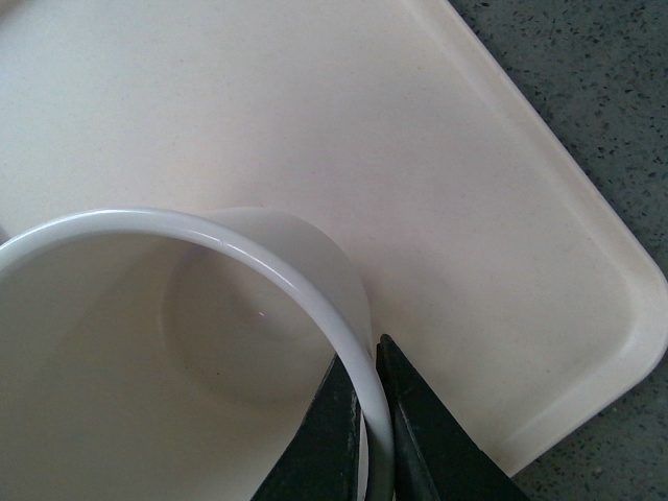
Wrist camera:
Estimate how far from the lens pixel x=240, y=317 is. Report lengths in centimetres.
17.2
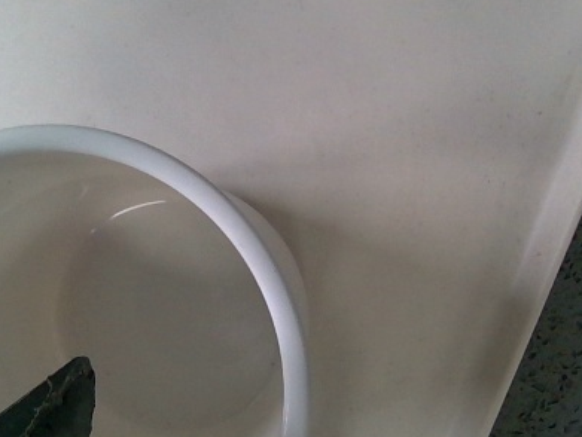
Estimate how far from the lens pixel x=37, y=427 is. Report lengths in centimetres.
7.9
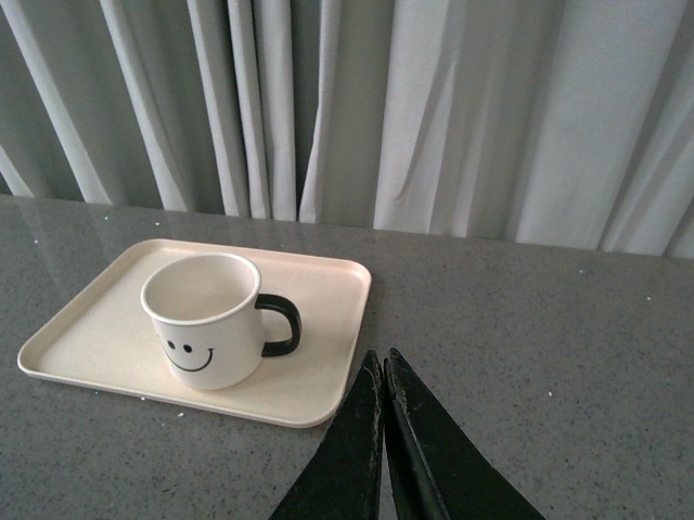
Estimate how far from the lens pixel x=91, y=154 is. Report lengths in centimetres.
60.4
